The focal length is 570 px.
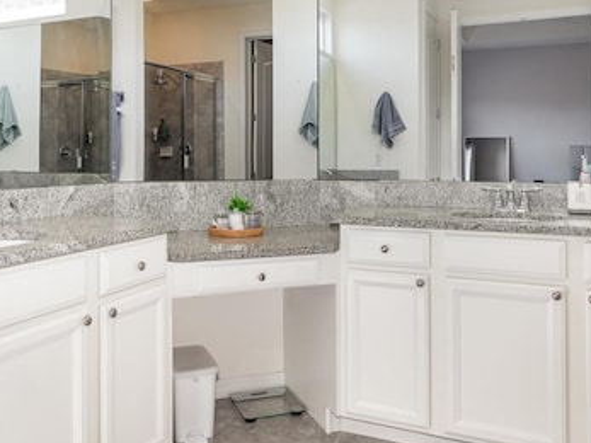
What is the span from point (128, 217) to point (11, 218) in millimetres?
512

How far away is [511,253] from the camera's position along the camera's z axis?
7.18 ft

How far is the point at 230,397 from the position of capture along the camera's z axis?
2.91m

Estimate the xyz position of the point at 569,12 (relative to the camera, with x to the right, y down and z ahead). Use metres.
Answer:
(1.22, -0.93, 2.55)

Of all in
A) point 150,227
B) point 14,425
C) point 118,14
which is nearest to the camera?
point 14,425

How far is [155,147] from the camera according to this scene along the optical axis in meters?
2.68

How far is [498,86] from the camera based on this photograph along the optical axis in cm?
271

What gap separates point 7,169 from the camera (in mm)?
2190

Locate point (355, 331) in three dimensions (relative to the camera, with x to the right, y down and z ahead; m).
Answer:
(0.25, 0.45, 2.47)

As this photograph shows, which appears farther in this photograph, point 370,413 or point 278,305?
point 278,305

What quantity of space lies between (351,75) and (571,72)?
101cm

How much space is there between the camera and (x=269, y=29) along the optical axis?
2819mm

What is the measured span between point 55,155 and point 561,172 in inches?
87.2

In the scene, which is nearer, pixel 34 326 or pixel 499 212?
pixel 34 326

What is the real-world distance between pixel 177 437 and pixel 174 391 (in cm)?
19

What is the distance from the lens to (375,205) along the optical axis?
289cm

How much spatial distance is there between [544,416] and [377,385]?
62 centimetres

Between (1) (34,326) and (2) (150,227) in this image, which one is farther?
(2) (150,227)

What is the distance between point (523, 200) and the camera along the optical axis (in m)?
2.60

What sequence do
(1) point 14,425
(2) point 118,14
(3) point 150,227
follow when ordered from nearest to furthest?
(1) point 14,425 < (3) point 150,227 < (2) point 118,14

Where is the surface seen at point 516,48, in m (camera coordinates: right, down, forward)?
(1.03, -0.81, 2.66)

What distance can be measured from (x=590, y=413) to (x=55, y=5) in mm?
2592

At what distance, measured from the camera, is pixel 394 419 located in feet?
8.00
